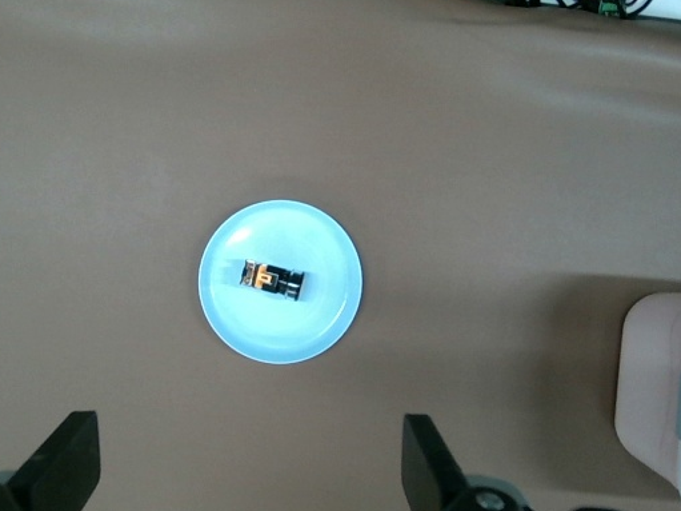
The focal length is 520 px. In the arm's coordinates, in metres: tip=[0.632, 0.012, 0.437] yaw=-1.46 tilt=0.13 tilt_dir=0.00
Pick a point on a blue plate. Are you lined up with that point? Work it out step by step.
Blue plate: pixel (273, 328)
Spot straight below the gripper: (270, 314)
Gap right in the image ≈ 0.004 m
Gap up in the image ≈ -0.017 m
Image right, in the arm's axes = (cos(yaw), sin(yaw)) = (cos(-1.46), sin(-1.46)) = (0.111, -0.994)
Image up, in the arm's axes = (-sin(yaw), cos(yaw)) = (0.994, 0.111)
Move = gap right × image right + gap up × image up = 0.004 × (0.111, -0.994) + (-0.017) × (0.994, 0.111) = (-0.016, -0.006) m
Target = tip + move = (0.632, 0.012) + (-0.016, -0.006) = (0.616, 0.006) m
Length of the move = √((-0.016)² + (-0.006)²) = 0.017 m
Lined up (within 0.02 m)? 0.017 < 0.02, so yes
